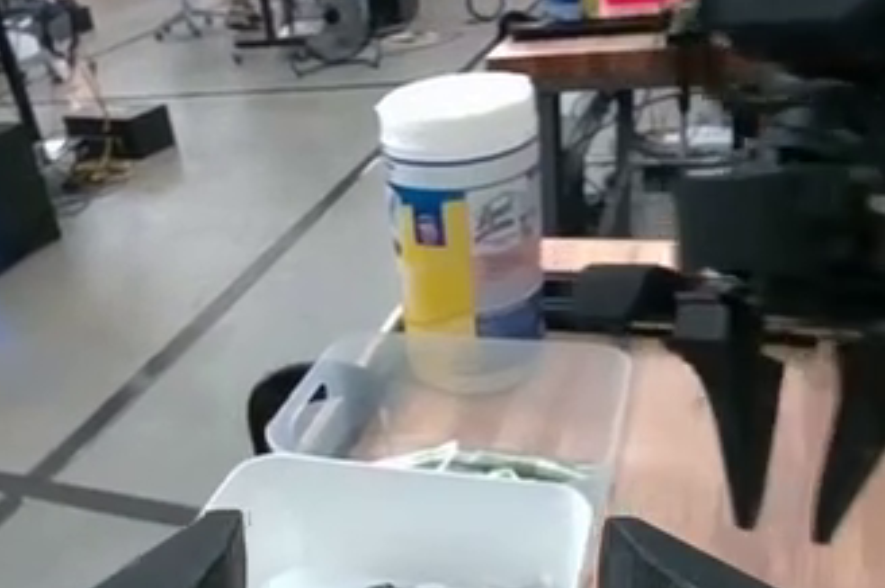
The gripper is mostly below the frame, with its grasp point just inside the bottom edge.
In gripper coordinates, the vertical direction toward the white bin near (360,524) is down.
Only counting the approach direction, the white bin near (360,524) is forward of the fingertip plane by 34 centimeters.
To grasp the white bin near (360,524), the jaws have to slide left.
